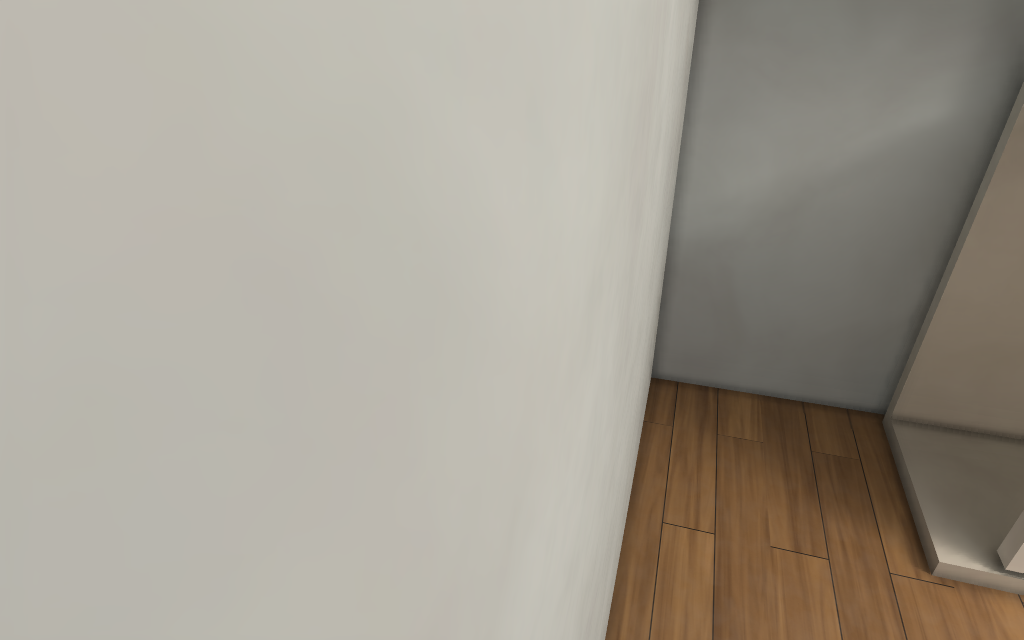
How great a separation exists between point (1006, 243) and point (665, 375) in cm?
96.0

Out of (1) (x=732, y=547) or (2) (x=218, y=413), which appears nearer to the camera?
(2) (x=218, y=413)

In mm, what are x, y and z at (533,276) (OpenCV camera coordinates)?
(7, -14, 194)

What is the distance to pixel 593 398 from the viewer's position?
0.413 m

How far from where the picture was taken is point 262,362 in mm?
70

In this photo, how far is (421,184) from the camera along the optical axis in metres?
0.104

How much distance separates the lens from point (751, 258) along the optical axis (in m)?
1.687

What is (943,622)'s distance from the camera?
4.141 ft

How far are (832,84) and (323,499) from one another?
1653 mm

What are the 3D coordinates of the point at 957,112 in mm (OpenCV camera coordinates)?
(1038, -484, 1362)

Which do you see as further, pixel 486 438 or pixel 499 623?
pixel 499 623

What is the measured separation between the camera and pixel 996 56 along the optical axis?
1.288 meters

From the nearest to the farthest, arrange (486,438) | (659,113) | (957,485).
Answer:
1. (486,438)
2. (659,113)
3. (957,485)

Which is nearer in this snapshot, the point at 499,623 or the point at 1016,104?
the point at 499,623

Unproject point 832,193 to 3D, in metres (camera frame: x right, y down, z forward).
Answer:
(0.841, -0.332, 1.532)

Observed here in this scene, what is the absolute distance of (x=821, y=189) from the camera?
60.44 inches

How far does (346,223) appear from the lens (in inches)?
3.27

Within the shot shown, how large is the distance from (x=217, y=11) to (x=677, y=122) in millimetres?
1229

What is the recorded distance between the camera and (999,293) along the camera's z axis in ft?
4.802

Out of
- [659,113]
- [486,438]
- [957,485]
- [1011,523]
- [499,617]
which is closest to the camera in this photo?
[486,438]

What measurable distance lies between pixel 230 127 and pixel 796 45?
5.347 feet

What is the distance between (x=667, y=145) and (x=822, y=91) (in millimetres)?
769
